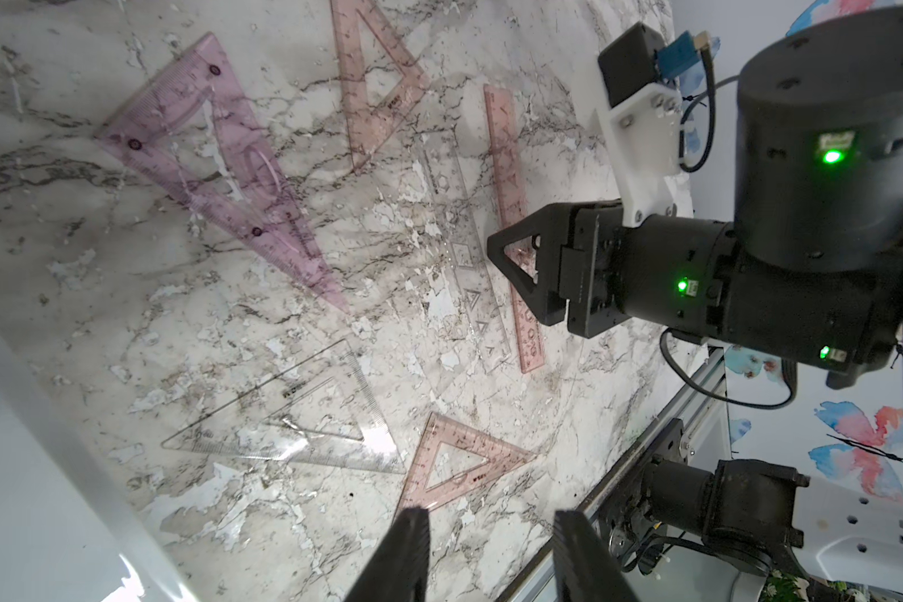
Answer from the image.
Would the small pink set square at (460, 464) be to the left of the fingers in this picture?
yes
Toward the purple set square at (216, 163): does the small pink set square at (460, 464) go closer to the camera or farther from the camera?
closer
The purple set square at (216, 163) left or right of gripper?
left
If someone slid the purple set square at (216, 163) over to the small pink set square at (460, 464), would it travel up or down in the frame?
down
